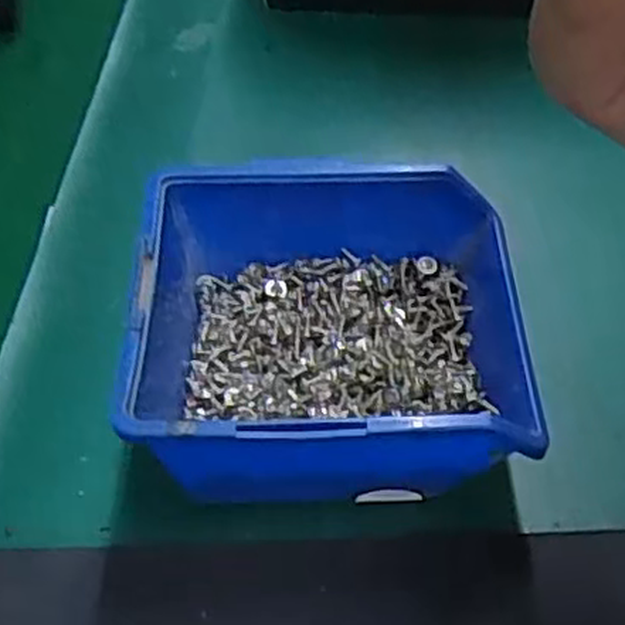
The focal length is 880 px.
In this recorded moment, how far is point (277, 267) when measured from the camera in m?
0.323

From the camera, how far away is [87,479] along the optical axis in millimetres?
294

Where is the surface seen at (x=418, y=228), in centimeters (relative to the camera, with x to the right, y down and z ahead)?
(3.8, -3.0, 31.5)

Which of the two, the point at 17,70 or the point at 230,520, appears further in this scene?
the point at 17,70

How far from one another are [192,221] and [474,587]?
157 millimetres

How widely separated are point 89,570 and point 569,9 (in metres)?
0.214

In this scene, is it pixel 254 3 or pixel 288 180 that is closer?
pixel 288 180

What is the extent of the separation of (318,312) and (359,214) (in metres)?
0.038

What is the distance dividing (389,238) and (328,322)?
0.128 feet

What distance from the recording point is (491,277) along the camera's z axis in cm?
30.1

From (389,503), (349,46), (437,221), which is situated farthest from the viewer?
(349,46)

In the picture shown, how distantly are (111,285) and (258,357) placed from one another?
0.271ft

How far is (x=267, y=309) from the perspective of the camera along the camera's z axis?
312 mm

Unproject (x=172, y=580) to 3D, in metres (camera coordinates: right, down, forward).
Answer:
(-0.042, 0.081, 0.266)

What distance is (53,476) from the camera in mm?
296

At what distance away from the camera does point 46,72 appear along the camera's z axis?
0.513 metres

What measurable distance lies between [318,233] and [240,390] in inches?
2.61

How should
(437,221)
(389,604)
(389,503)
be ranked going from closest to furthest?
(389,604), (389,503), (437,221)

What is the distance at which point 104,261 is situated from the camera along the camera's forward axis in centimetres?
35.9

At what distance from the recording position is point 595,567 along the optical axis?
0.856 feet

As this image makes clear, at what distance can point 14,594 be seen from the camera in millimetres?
264

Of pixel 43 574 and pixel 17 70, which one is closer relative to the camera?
pixel 43 574

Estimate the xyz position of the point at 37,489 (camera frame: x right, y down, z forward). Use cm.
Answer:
(-9.0, 5.8, 29.3)
